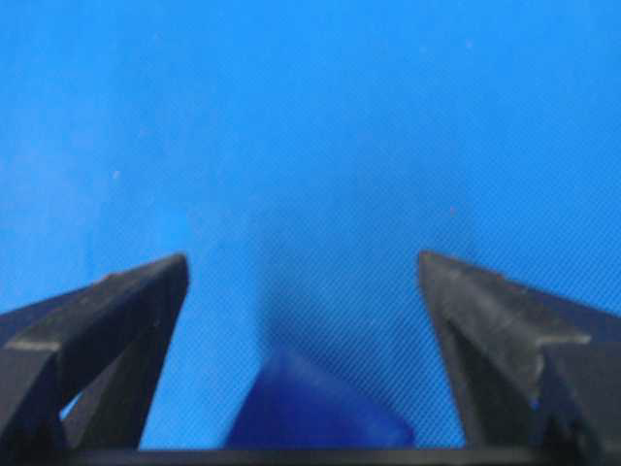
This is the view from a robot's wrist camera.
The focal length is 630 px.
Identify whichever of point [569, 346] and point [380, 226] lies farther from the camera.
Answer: Point [380, 226]
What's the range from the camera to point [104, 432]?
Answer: 4.6 inches
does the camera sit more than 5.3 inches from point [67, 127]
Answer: Yep
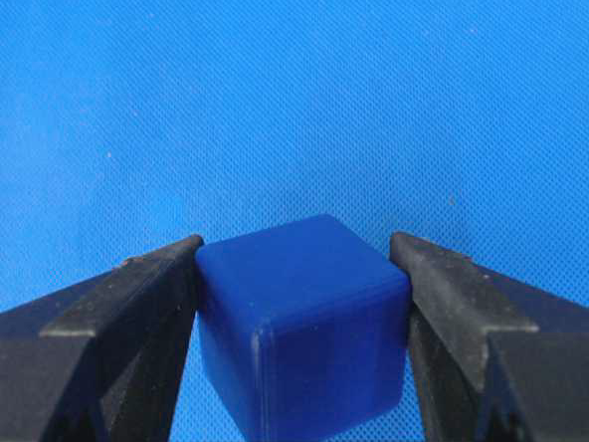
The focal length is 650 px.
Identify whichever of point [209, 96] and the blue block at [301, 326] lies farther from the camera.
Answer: Point [209, 96]
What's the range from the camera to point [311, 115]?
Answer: 8.8 inches
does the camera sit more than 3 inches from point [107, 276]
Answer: Yep
